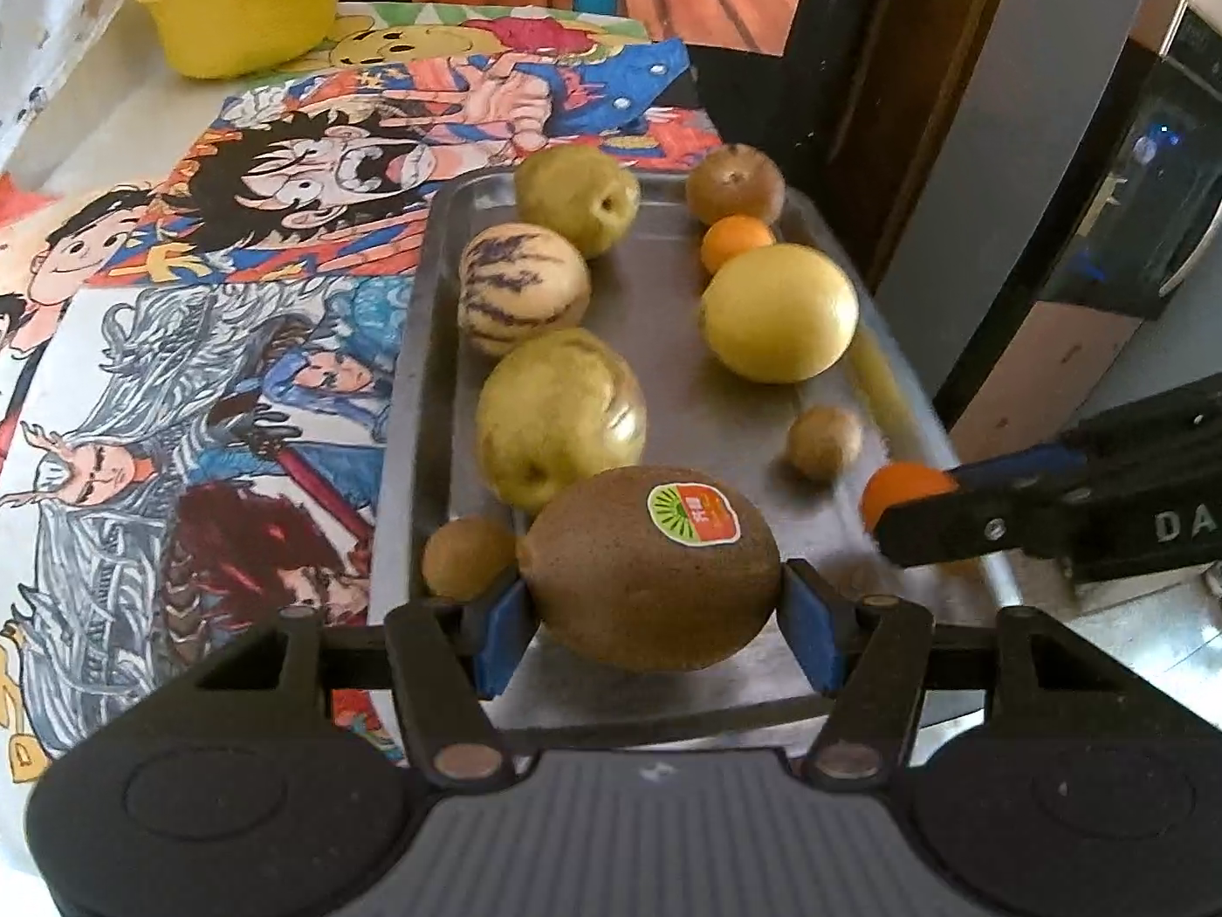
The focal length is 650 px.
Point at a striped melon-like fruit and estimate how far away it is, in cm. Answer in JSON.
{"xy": [524, 280], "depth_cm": 21.9}
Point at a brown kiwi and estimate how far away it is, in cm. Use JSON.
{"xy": [626, 588], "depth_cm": 12.4}
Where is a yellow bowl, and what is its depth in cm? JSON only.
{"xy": [252, 24], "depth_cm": 37.0}
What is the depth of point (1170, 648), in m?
0.89
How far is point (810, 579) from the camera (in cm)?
12.3
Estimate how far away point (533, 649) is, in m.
0.17
